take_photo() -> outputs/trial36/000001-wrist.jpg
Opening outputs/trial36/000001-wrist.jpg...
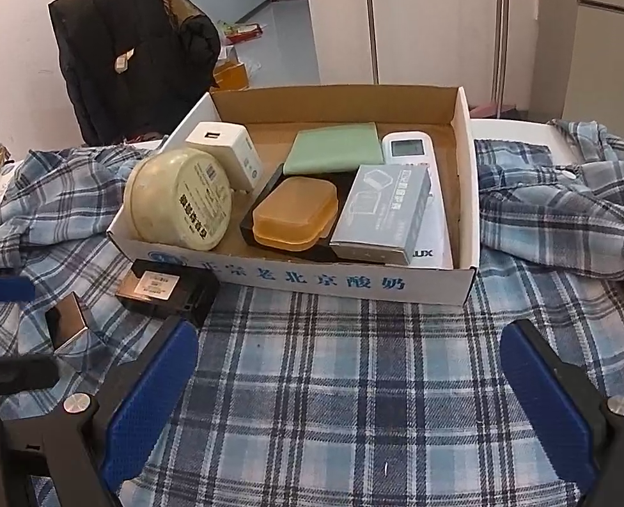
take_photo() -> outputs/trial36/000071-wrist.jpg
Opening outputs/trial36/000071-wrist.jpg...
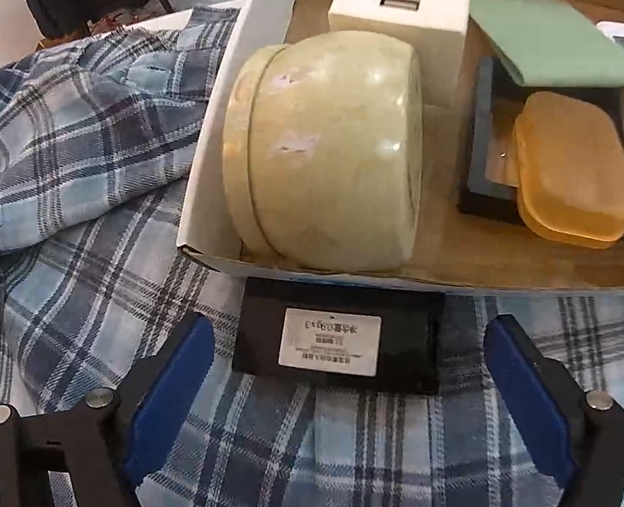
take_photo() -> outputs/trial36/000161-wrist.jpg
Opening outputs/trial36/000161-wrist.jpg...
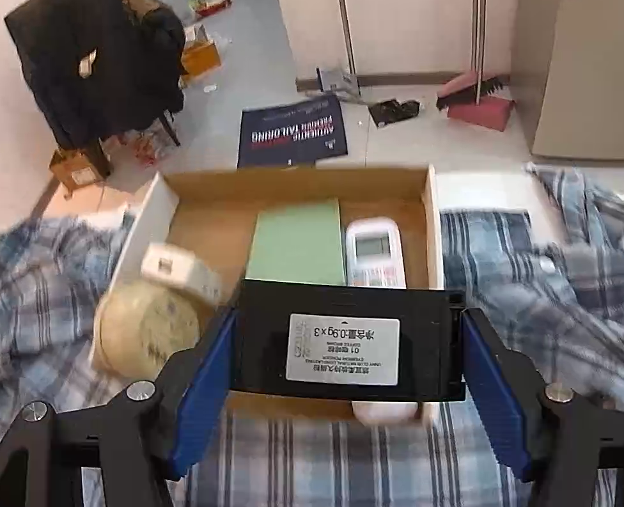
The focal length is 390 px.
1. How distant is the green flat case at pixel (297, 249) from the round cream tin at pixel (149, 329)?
11.9cm.
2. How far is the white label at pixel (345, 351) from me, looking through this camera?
10.8cm.
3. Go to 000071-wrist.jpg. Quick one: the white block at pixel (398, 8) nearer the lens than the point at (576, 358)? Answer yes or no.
Yes.
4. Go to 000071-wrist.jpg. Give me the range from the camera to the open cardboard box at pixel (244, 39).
14.0cm.
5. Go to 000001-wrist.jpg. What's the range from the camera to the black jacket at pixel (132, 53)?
116.7cm.
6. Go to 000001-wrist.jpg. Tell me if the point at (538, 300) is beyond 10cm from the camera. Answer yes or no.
Yes.
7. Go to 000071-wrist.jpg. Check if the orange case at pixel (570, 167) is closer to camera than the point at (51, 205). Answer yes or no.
Yes.
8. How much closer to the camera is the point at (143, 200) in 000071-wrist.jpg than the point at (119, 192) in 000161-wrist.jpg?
140.4cm.
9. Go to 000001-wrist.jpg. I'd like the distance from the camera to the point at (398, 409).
18.6cm.
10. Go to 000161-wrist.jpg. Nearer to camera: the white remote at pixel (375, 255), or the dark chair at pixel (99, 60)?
The white remote.
